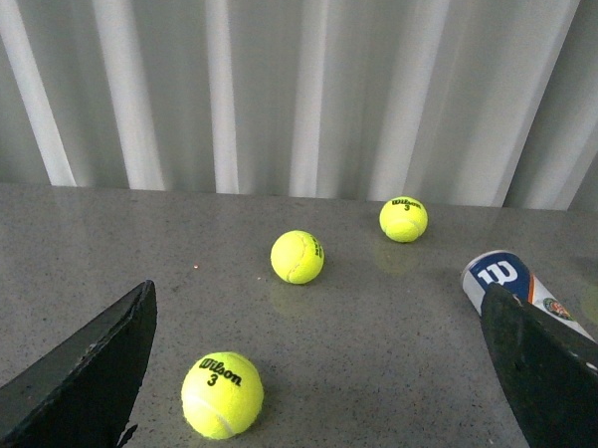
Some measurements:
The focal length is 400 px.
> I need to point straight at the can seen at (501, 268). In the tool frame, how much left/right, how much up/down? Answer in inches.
9.1in to the right and 7.6in down
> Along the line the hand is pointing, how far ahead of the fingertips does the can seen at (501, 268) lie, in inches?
10.3in
